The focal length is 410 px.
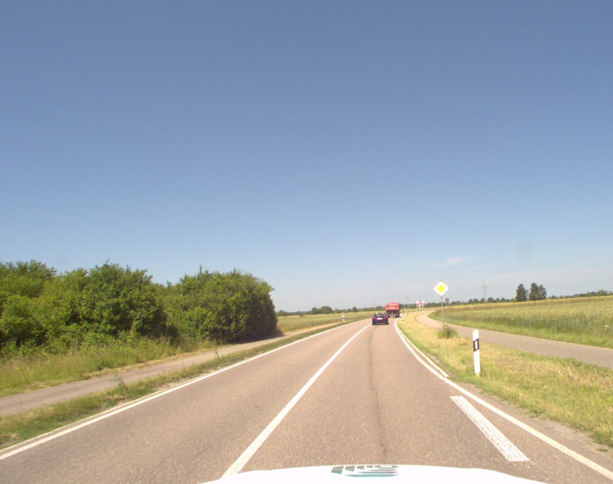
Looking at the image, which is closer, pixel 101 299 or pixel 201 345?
pixel 101 299

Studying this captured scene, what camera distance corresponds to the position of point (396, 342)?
19102 mm

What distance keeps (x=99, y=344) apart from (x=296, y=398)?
1842 centimetres

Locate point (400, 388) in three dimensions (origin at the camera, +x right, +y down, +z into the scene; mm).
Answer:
(1847, 2814, 7617)

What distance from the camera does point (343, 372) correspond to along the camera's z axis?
33.4ft

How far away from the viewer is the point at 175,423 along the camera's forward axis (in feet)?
19.3

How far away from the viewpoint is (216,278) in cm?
3391

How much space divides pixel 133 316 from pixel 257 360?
42.1ft

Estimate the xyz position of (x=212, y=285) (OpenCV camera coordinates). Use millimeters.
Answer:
(-6914, 3318, 32241)

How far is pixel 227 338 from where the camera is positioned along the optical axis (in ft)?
101

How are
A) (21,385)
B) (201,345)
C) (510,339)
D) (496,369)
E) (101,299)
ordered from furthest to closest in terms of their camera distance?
(201,345) > (101,299) > (510,339) > (21,385) > (496,369)

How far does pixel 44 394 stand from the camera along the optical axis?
12821mm

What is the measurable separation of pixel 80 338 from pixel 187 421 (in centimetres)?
1925

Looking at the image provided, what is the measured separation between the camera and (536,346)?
14485 mm

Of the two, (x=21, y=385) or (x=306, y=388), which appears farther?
(x=21, y=385)

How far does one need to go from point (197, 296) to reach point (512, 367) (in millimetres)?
25868

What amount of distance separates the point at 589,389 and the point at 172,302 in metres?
28.9

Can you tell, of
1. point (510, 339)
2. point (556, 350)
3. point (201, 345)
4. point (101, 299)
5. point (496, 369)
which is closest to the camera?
point (496, 369)

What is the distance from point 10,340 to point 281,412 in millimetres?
18863

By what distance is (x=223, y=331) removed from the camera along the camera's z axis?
3232cm

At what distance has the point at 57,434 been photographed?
5.71 meters

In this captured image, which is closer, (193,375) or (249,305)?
(193,375)

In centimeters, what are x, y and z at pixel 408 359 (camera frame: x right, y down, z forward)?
(322, 361, 1230)
